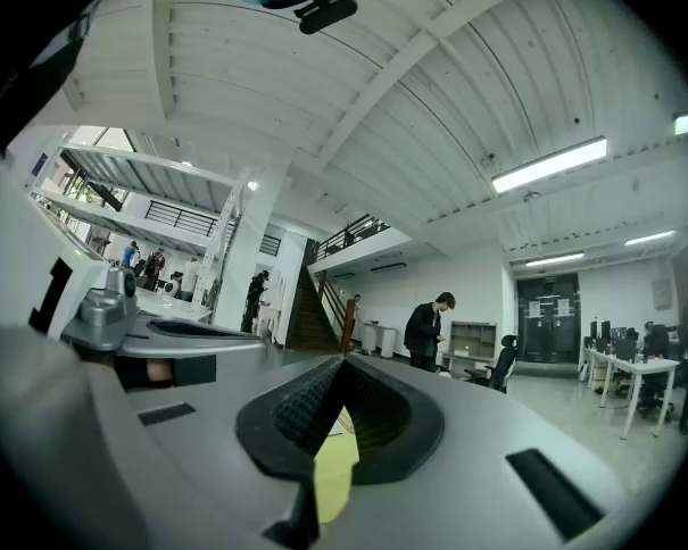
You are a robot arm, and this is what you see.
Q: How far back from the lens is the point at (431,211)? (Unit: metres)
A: 2.41 metres
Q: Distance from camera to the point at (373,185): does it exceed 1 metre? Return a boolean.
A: true
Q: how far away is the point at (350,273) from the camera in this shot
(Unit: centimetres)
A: 569 centimetres
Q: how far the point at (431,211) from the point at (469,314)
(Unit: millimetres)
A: 2031 millimetres
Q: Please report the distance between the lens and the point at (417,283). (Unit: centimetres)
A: 388 centimetres
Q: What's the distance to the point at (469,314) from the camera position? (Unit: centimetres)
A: 279 centimetres
